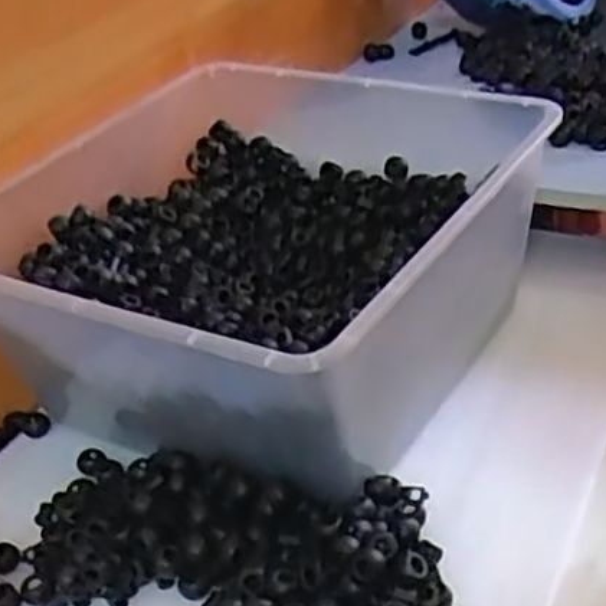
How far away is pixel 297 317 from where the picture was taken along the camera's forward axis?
610 mm

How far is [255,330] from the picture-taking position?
592mm

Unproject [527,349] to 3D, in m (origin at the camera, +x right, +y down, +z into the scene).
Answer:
(0.159, 0.032, 0.630)

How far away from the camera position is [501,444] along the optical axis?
0.534 metres

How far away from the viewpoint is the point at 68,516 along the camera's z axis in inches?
20.99

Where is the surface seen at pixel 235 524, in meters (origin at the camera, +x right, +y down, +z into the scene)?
(-0.037, 0.123, 0.495)

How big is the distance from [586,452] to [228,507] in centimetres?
21.5

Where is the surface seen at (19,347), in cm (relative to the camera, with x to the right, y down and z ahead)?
(-17.0, 2.9, 57.0)

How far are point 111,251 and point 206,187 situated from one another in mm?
110

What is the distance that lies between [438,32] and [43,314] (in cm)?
66.9

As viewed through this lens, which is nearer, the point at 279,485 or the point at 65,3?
the point at 279,485

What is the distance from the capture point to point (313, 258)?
0.664 meters

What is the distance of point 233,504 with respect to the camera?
0.498 metres

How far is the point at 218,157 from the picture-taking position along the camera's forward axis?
74.0 centimetres

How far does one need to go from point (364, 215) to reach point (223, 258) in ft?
0.347

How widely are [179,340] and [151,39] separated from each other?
0.387 meters

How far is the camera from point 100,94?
2.614 ft

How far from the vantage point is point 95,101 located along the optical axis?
802mm

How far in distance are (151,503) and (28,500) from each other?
0.101 meters
